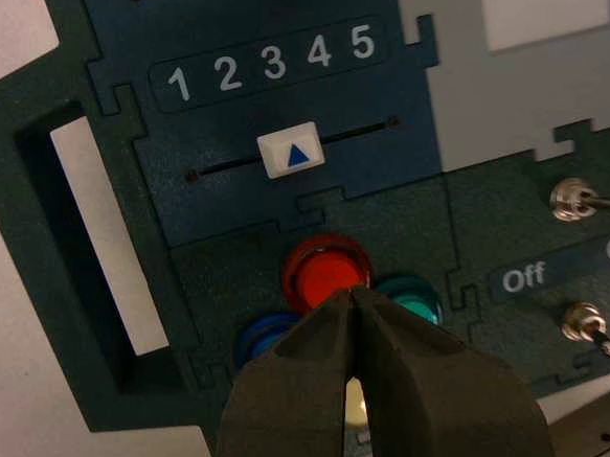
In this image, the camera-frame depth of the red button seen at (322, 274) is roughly 16 centimeters.
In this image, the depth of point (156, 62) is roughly 14 centimeters.
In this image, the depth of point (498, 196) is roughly 17 centimeters.
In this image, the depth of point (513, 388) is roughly 7 centimeters.
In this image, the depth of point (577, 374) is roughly 19 centimeters.
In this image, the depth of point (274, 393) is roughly 8 centimeters.
